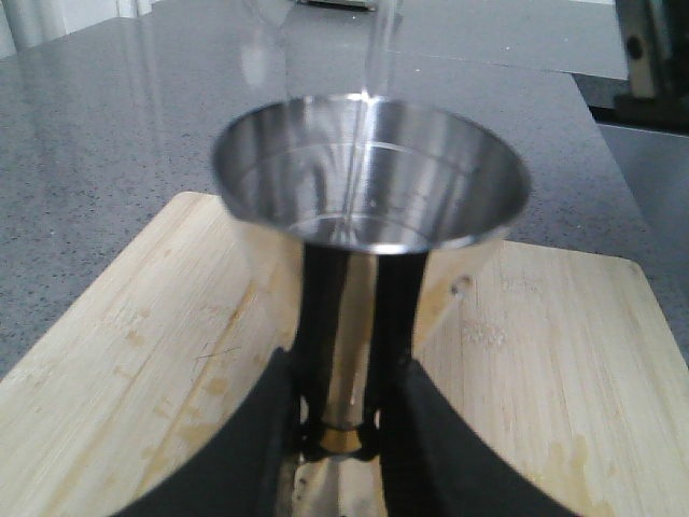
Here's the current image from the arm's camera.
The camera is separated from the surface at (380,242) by 107 millimeters.
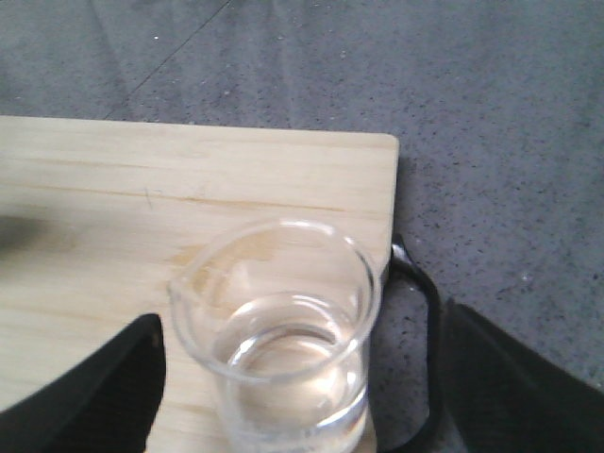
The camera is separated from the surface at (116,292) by 192 millimeters.
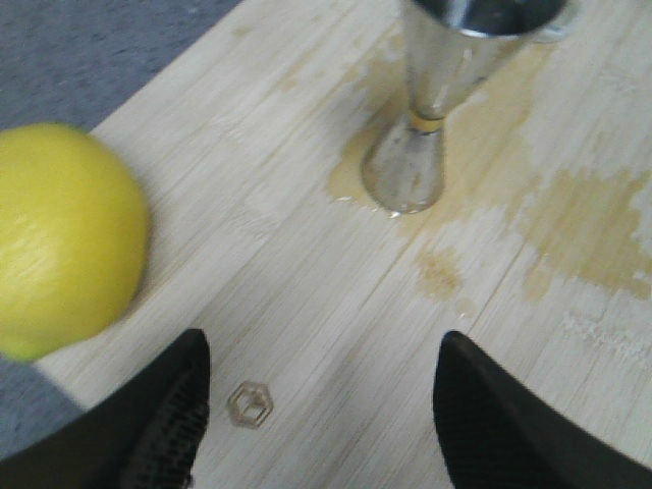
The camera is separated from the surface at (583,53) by 280 millimeters.
